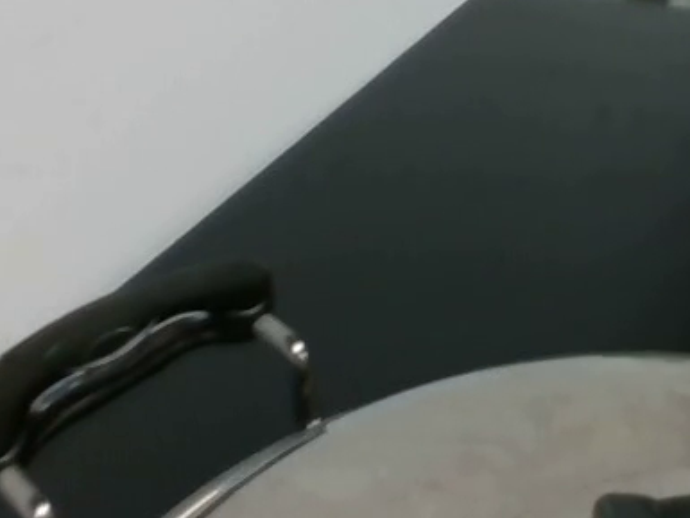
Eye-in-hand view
Measured from the camera, the surface at (133, 316) is 9.6 in away.
Between the surface at (375, 25) and the surface at (207, 104), the one that lies farther from the camera is the surface at (375, 25).
Depth-wise, of the surface at (293, 74) and the surface at (113, 61), the nearer is the surface at (113, 61).
The surface at (25, 140) sits 17.3 in from the camera.
The camera is separated from the surface at (156, 310) by 9.7 in.
A straight line from the surface at (156, 310) to the surface at (113, 61) would be 9.5 in long.
The 3D distance between the surface at (25, 140) and the surface at (375, 25) comes to 9.2 in.
distance from the surface at (207, 104) to the surface at (133, 316) is roughly 11.2 in
